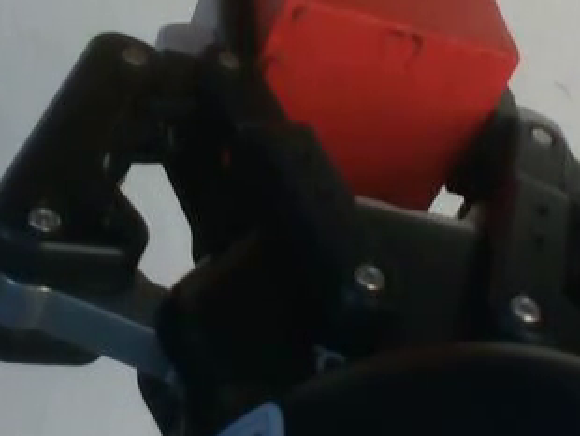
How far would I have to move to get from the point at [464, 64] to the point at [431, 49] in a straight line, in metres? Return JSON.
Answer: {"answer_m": 0.007}
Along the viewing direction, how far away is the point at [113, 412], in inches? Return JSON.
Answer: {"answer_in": 29.6}
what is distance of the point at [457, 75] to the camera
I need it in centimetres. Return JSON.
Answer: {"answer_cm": 19.5}
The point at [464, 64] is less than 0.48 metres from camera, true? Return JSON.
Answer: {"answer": true}
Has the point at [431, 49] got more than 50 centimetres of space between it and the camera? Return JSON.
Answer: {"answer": false}
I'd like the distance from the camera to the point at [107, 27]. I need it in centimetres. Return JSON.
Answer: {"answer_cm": 58.1}
